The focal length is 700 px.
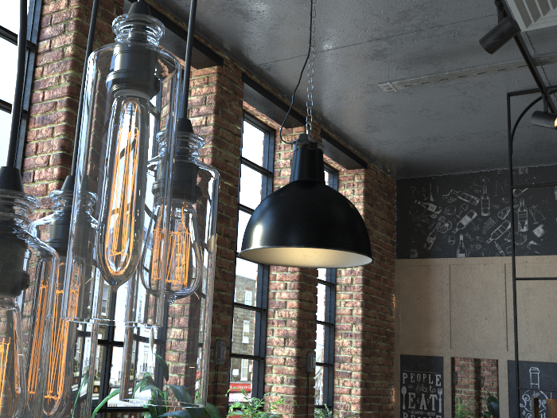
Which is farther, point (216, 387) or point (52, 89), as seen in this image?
point (216, 387)

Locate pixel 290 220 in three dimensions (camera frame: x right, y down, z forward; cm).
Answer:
(4, 4, 265)

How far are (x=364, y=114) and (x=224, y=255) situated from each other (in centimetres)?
182

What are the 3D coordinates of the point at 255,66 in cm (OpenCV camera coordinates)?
(-16, -92, 456)

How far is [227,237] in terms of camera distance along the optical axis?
4236 mm

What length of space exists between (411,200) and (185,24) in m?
3.62

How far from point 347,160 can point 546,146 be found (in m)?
1.55

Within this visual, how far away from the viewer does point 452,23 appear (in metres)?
4.00

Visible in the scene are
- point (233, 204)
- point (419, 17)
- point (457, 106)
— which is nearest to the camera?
point (419, 17)

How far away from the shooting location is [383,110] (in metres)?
5.30

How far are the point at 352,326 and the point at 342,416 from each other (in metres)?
0.82

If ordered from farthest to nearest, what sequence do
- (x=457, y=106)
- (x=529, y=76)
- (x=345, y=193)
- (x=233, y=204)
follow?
(x=345, y=193) → (x=457, y=106) → (x=529, y=76) → (x=233, y=204)

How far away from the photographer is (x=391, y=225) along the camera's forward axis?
6926 millimetres

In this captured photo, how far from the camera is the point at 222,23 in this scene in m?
4.00

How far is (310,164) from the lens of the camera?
2873 millimetres

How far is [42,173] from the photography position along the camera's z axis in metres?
3.05

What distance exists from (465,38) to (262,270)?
6.85ft

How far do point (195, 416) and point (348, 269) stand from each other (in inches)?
123

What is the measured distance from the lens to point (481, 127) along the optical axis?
563 centimetres

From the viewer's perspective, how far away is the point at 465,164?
259 inches

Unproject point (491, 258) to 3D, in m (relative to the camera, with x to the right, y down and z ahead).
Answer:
(1.83, 0.43, 6.51)

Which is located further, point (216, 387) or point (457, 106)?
point (457, 106)

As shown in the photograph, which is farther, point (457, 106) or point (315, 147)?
point (457, 106)
